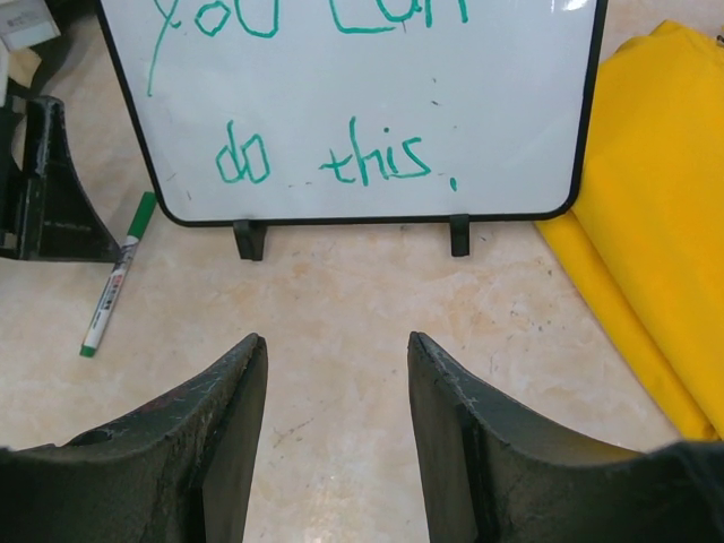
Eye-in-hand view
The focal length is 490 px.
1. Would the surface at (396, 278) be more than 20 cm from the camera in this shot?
yep
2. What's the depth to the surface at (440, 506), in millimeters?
about 96 mm
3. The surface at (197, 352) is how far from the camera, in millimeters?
about 358 mm
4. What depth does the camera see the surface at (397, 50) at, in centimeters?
about 28.9 cm
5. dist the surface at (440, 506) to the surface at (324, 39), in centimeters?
about 27.2 cm
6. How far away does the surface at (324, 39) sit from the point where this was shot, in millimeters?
about 291 mm
